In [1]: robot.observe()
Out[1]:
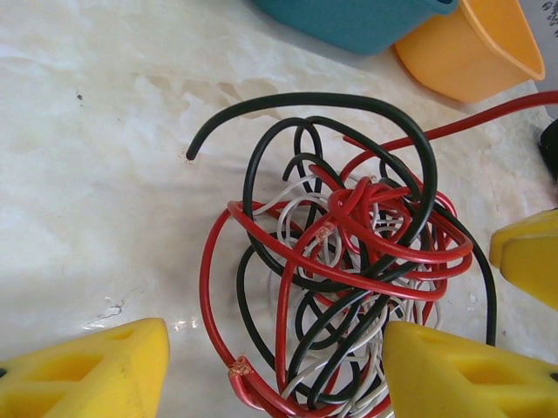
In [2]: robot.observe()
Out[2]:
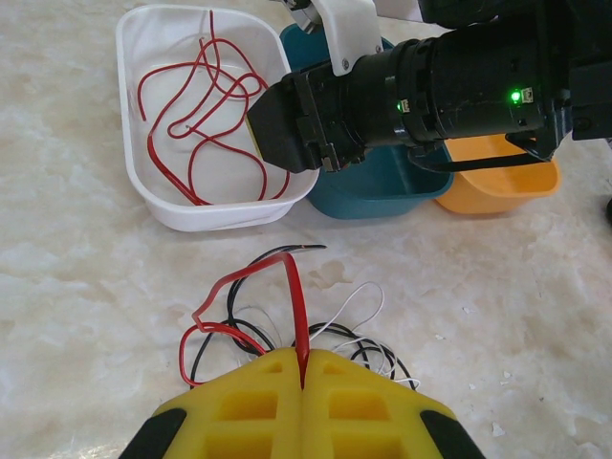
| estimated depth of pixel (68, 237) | 0.318 metres |
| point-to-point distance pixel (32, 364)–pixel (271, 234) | 0.218 metres |
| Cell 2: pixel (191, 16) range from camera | 0.396 metres |
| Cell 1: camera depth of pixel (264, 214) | 0.166 metres |
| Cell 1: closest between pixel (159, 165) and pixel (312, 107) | pixel (159, 165) |
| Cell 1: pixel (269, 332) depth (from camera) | 0.149 metres |
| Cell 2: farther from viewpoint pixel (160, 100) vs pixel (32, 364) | pixel (160, 100) |
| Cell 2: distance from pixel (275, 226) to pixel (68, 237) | 0.185 metres |
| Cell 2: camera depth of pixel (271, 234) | 0.376 metres |
